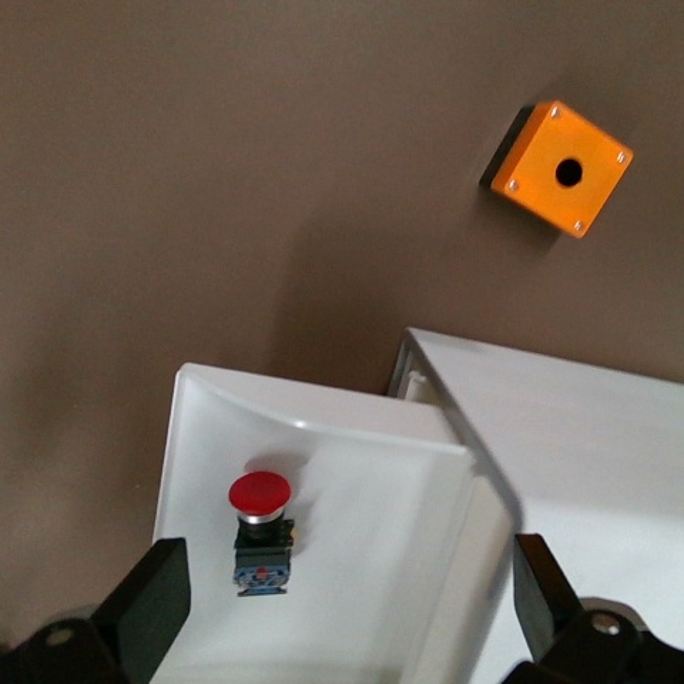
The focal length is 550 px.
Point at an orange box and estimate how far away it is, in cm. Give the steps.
Location: (563, 167)
Edge pixels: (514, 139), (608, 195)
Apparent size = sqrt((608 - 514)^2 + (195 - 139)^2) = 109 px
True size: about 8.6 cm
Distance from the camera = focal length * true size / apparent size = 550 * 8.6 / 109 = 43.4 cm
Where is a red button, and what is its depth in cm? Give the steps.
Location: (260, 492)
Edge pixels: (230, 493), (289, 493)
Apparent size = 289 - 230 = 59 px
True size: about 3.6 cm
Distance from the camera = focal length * true size / apparent size = 550 * 3.6 / 59 = 33.6 cm
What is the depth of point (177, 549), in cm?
14.2
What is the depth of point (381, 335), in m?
0.51
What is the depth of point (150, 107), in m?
0.41
